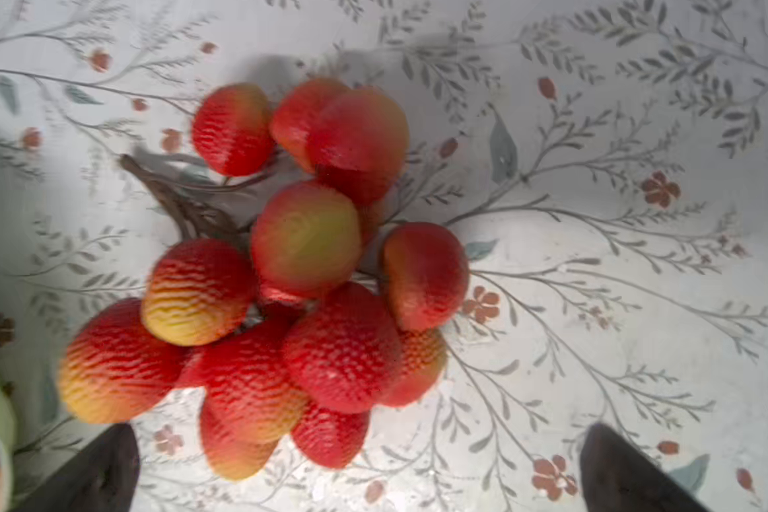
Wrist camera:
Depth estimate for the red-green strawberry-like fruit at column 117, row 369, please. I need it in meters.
0.149m

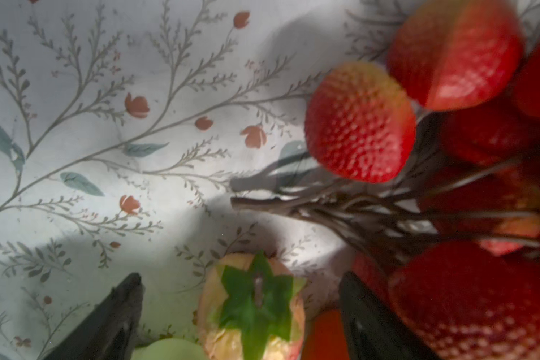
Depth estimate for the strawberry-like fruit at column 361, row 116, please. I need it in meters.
0.075m

